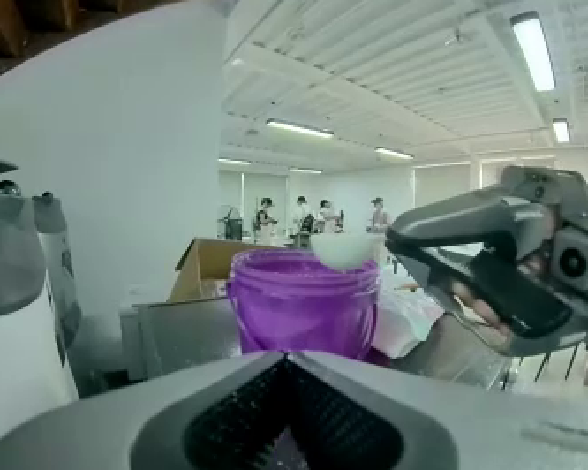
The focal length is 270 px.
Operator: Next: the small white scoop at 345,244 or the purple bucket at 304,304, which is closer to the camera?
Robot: The small white scoop
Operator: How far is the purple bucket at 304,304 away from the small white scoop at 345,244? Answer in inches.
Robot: Around 3.0 inches
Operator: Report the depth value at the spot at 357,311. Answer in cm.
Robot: Around 23.7 centimeters
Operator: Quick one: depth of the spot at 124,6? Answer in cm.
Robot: Around 94.3 centimeters
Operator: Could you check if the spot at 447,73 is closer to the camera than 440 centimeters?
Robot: Yep
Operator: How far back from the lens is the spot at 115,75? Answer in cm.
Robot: Around 106.2 centimeters
